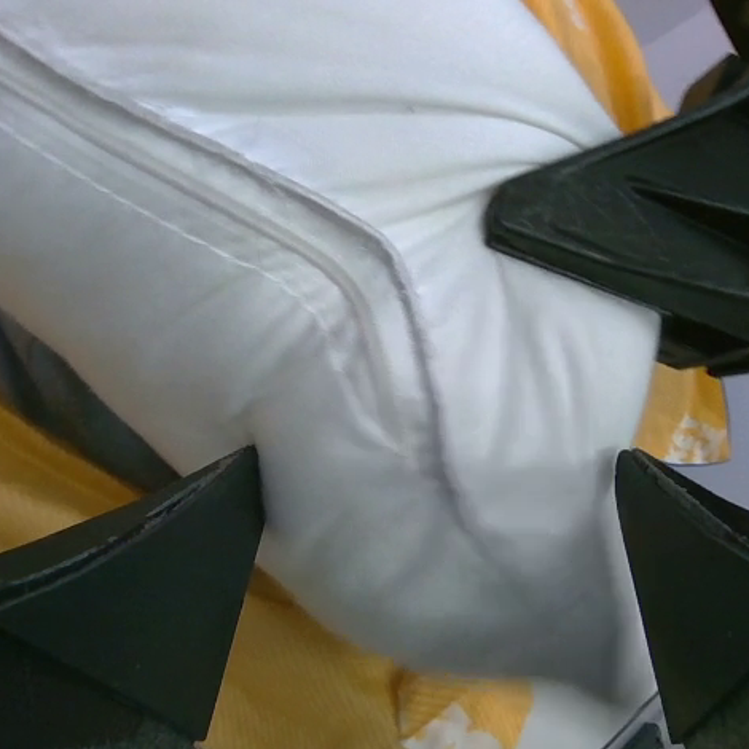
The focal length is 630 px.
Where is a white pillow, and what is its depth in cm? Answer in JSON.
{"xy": [223, 198], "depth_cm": 11.8}
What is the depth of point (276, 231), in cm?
12.0
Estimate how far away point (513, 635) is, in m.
0.152
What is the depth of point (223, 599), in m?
0.121
